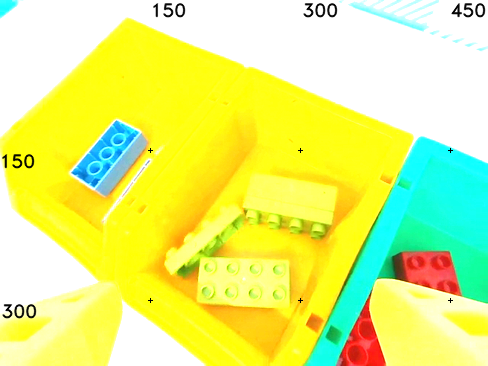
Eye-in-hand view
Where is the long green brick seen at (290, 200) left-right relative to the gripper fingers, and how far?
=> Right by 0.034 m
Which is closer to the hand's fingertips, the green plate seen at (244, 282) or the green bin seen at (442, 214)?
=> The green plate
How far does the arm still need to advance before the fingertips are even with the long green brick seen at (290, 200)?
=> 0.121 m
